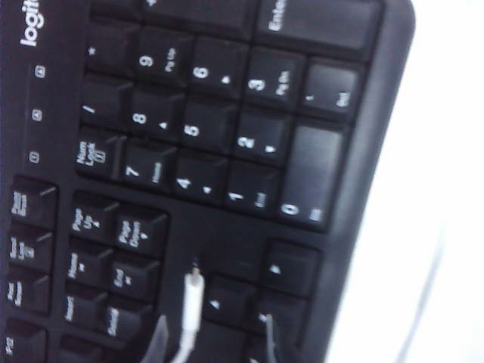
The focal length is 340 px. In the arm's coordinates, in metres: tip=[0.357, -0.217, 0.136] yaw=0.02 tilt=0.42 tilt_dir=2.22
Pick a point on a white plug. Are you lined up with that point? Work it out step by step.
White plug: at (192, 299)
Spot straight below the gripper: (243, 275)
Offset right in the picture: about -0.015 m
Offset up in the picture: about -0.007 m
Picture right, in the arm's axes = (cos(yaw), sin(yaw)) = (cos(0.02), sin(0.02)) = (1.000, 0.020)
Picture up, in the arm's axes = (-sin(yaw), cos(yaw)) = (-0.020, 1.000)
Move = offset right * picture right + offset up * picture up = -0.015 * (1.000, 0.020) + (-0.007) * (-0.020, 1.000) = (-0.015, -0.007) m
New position = tip + move = (0.357, -0.217) + (-0.015, -0.007) = (0.342, -0.224) m
Length of the move = sqrt((-0.015)^2 + (-0.007)^2) = 0.017 m
Lined up (within 0.02 m)? 0.017 < 0.02, so yes
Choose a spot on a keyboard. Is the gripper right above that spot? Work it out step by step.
Keyboard: at (228, 113)
Spot straight below the gripper: (243, 275)
Offset right in the picture: about -0.006 m
Offset up in the picture: about 0.056 m
Picture right, in the arm's axes = (cos(yaw), sin(yaw)) = (cos(0.02), sin(0.02)) = (1.000, 0.020)
Picture up, in the arm's axes = (-sin(yaw), cos(yaw)) = (-0.020, 1.000)
Move = offset right * picture right + offset up * picture up = -0.006 * (1.000, 0.020) + 0.056 * (-0.020, 1.000) = (-0.007, 0.056) m
New position = tip + move = (0.357, -0.217) + (-0.007, 0.056) = (0.350, -0.161) m
Length of the move = sqrt((-0.007)^2 + 0.056^2) = 0.056 m
Lined up (within 0.02 m)? 0.056 >= 0.02, so no
